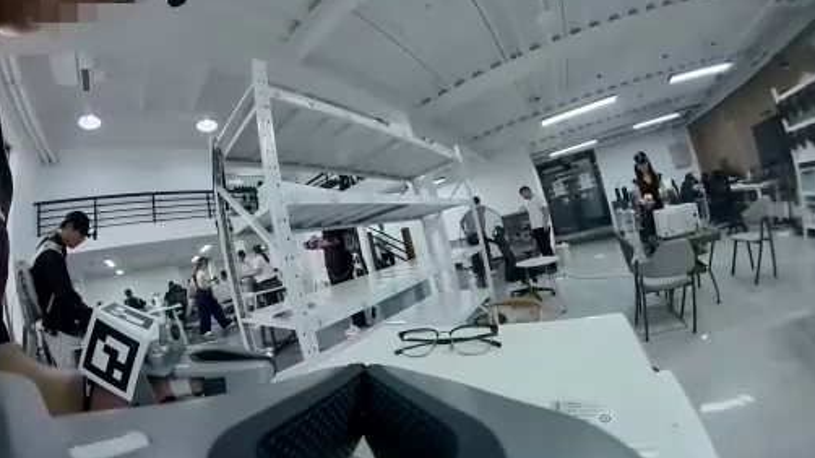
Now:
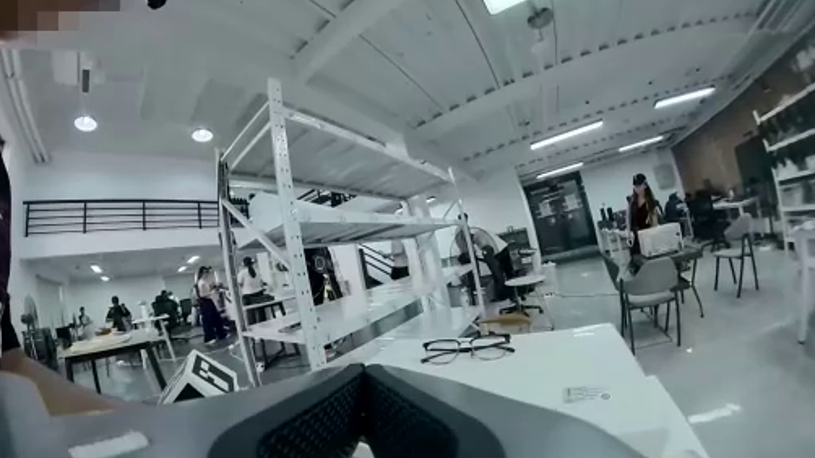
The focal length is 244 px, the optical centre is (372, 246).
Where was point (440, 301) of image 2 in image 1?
[449, 283]
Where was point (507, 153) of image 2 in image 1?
[517, 130]
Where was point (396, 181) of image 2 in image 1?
[400, 161]
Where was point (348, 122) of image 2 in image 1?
[348, 103]
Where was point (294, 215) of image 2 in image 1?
[281, 198]
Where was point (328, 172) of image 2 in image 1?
[329, 155]
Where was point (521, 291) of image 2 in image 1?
[533, 273]
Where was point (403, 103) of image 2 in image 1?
[406, 80]
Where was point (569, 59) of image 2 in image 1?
[577, 30]
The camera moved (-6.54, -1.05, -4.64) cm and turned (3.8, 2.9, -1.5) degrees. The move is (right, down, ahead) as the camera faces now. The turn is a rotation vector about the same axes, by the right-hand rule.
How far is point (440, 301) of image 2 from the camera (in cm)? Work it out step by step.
In image 1: (449, 283)
Lens distortion: small
Corrected for the turn = (449, 283) rotated by (-3.8, -2.9, 1.5) degrees = (435, 301)
Parallax in x = 435 - 440 = -5 px, too small to triangulate
Depth: about 244.0 cm
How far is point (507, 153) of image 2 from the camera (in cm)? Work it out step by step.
In image 1: (517, 130)
Lens distortion: too large to triangulate
Depth: about 426.3 cm
